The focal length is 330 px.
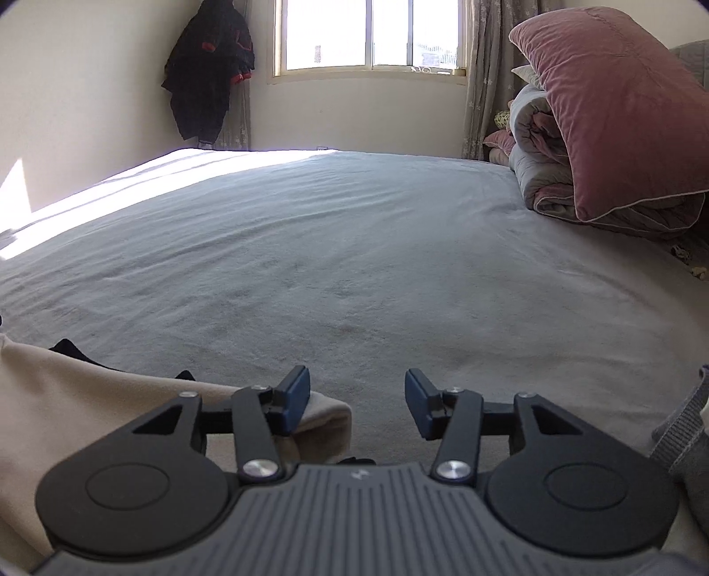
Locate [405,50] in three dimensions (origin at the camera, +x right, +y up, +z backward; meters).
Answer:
(0.342, 1.750, -1.875)

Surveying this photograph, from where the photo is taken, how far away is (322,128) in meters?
2.152

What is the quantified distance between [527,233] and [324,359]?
15.97 inches

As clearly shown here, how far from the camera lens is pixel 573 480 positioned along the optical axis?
47 mm

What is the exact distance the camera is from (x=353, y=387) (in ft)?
0.710

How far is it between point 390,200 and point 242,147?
211.9 centimetres

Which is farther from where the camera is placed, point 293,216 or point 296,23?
point 296,23

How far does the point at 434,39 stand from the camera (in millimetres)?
1791

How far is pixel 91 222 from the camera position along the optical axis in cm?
55.4

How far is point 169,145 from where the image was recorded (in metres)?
1.906

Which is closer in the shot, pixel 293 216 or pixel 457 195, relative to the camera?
pixel 293 216

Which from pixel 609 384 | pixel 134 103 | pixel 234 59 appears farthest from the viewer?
pixel 234 59

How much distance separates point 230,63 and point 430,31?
4.659 feet

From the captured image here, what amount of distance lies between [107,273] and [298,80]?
7.427 ft

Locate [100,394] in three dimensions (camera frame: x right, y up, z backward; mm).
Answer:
(-159, -62, -151)

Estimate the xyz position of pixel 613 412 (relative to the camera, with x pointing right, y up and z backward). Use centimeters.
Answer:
(18.9, -8.7, -17.6)

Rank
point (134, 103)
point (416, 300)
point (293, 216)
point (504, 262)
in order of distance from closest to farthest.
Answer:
point (416, 300)
point (504, 262)
point (293, 216)
point (134, 103)

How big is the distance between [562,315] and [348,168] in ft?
2.402

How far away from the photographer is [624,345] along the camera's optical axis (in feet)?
0.765

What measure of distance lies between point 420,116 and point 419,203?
1744mm

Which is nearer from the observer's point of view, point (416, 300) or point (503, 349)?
point (503, 349)

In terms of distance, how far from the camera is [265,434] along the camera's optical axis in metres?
0.072

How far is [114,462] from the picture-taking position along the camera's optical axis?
0.049m
